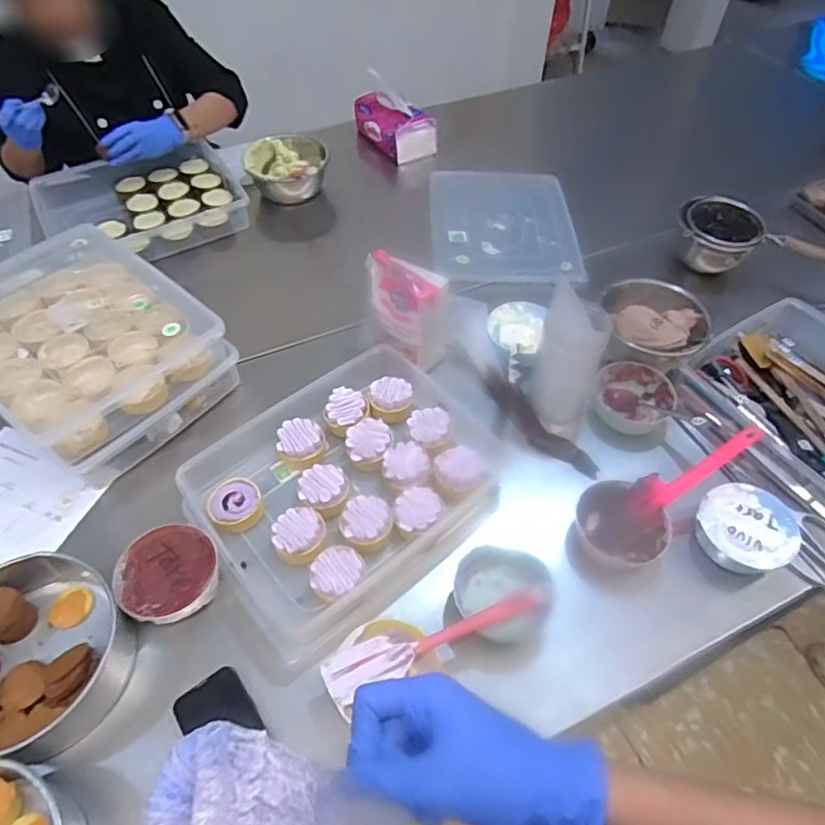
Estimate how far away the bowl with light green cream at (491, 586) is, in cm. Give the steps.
Edges: (452, 594), (555, 594)
Physical size ≈ 12.6 cm
Size in pixels = 555 - 452 = 103 px
Focal length ≈ 580 px
Distance from the camera = focal length · physical size / size in pixels = 580 · 12.6 / 103 = 71.0 cm
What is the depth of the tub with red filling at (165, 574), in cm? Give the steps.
Edges: (113, 574), (218, 574)
Physical size ≈ 12.8 cm
Size in pixels = 218 - 113 = 105 px
Distance from the camera = focal length · physical size / size in pixels = 580 · 12.8 / 105 = 70.7 cm
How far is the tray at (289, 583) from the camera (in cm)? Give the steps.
Edges: (234, 592), (486, 424)
Physical size ≈ 41.0 cm
Size in pixels = √((486 - 234)² + (592 - 424)²) = 303 px
Distance from the camera = focal length · physical size / size in pixels = 580 · 41.0 / 303 = 78.5 cm
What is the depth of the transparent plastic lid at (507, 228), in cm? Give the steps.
Edges: (430, 230), (575, 230)
Physical size ≈ 29.0 cm
Size in pixels = 575 - 430 = 145 px
Distance from the camera = focal length · physical size / size in pixels = 580 · 29.0 / 145 = 116.0 cm
